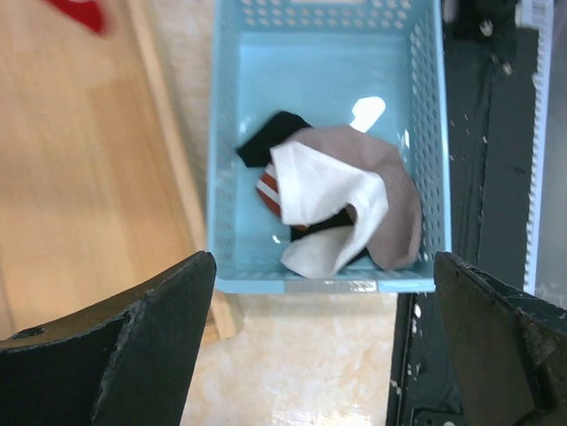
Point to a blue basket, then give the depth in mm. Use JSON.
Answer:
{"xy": [225, 177], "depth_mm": 372}

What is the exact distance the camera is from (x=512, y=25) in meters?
0.414

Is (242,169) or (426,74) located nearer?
(426,74)

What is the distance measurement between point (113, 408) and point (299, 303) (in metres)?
0.330

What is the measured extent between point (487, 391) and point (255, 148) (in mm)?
347

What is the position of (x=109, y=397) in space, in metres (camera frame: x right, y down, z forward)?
(-0.035, 0.037, 0.081)

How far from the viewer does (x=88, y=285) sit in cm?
41.4

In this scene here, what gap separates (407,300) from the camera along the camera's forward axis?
39.8cm

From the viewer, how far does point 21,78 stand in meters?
0.442

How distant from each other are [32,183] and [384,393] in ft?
1.414

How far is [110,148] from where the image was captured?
1.405 ft

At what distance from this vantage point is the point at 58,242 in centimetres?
42.1

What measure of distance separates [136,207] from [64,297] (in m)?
0.116

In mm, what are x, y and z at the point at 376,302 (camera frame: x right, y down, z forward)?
(100, 95, 399)

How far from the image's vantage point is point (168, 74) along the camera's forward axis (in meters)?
0.425

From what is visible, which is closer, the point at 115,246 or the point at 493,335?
the point at 493,335

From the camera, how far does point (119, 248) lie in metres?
0.416

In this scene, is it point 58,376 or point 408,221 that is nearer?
point 58,376
